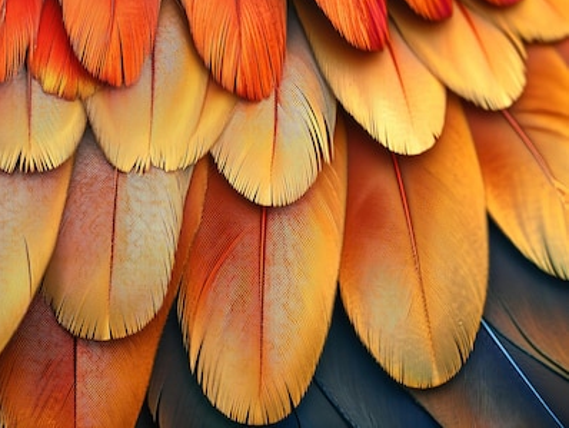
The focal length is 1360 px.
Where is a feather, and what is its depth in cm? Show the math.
Pixel: (416, 254)
Edges: (413, 385), (451, 99)
Size in the image = √((451 - 413)² + (385 - 99)²) = 289 px
Actual size ≈ 5.1 cm
Depth = focal length × actual size / size in the image = 1360 × 5.1 / 289 = 24.0 cm
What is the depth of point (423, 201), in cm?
24.3
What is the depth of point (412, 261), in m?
0.241
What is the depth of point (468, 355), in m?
0.241
